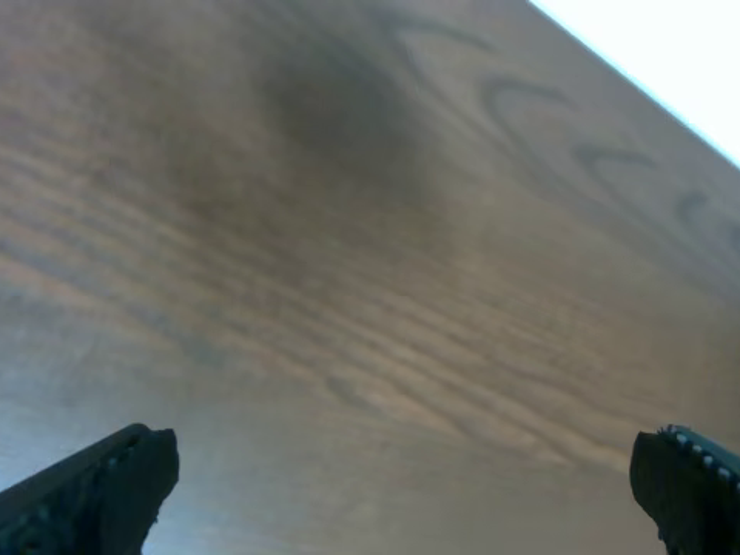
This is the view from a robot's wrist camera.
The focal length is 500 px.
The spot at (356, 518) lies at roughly 0.29 meters from the camera.
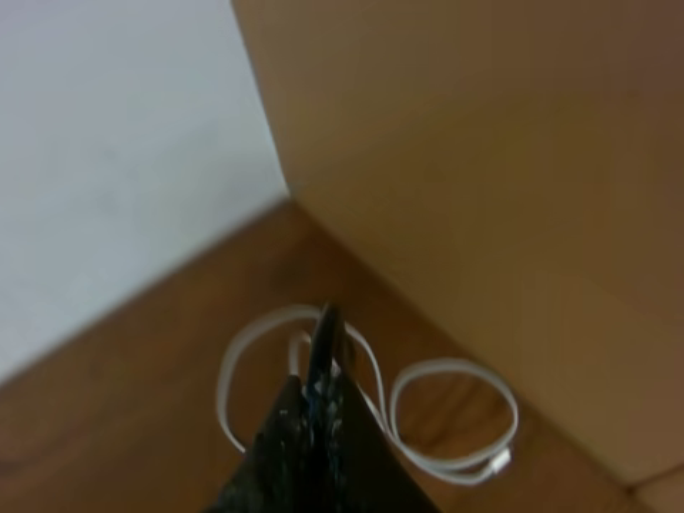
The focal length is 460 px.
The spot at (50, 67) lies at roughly 0.31 meters from the camera.
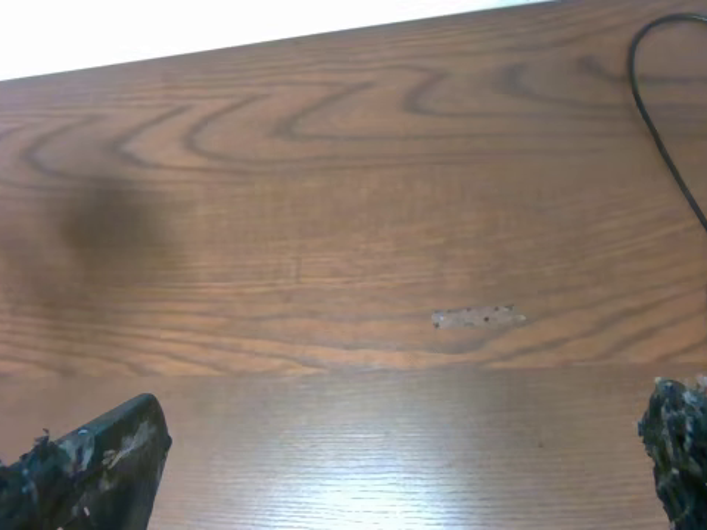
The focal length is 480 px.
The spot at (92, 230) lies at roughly 0.54 meters from the camera.
